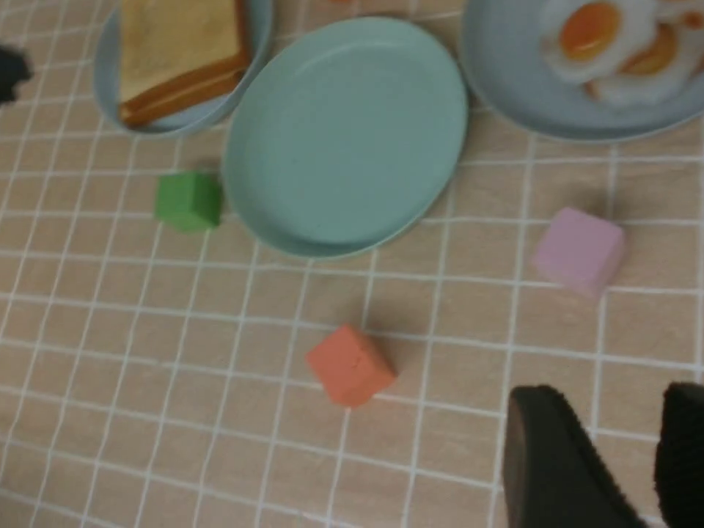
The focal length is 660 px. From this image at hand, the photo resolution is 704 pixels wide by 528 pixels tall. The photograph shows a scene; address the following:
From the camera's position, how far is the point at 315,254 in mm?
448

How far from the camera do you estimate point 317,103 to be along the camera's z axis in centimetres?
50.2

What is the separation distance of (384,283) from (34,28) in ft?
1.650

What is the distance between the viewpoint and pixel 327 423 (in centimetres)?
42.2

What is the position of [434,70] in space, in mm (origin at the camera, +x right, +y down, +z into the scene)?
(57, -133, 461)

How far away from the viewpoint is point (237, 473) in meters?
0.437

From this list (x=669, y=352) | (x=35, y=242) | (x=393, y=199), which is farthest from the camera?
(x=35, y=242)

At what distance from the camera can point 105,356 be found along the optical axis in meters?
0.515

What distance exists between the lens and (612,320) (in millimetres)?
371

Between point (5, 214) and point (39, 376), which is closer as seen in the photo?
point (39, 376)

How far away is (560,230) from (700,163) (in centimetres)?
9.1

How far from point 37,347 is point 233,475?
224 millimetres

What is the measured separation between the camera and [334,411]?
42.2 cm

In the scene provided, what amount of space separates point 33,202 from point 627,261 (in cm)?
50.5

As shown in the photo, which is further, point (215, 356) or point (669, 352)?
point (215, 356)

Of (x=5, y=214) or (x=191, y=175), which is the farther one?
(x=5, y=214)

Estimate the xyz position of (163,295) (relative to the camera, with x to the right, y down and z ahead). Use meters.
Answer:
(-0.145, 0.025, 0.510)

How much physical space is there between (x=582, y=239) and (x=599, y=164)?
0.068 meters

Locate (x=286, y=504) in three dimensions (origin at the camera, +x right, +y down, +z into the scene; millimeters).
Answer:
(-41, 152, 416)

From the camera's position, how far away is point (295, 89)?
0.513m

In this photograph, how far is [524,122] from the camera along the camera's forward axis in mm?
415

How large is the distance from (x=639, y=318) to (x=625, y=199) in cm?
7.0

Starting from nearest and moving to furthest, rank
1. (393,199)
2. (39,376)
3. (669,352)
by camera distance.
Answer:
(669,352)
(393,199)
(39,376)
